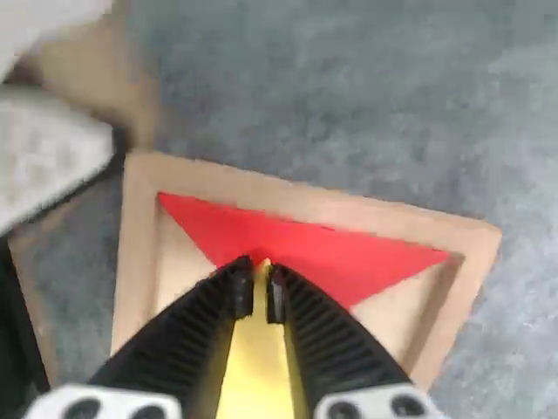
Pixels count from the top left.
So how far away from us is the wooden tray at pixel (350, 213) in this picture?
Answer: 5.3 in
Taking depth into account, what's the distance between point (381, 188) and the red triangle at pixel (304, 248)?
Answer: 1.3 in
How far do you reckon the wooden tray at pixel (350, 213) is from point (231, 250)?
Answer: 1.7 in
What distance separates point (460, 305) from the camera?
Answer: 5.8 in
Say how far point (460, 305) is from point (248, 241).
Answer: 3.2 in
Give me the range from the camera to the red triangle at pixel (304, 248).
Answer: 5.5 in
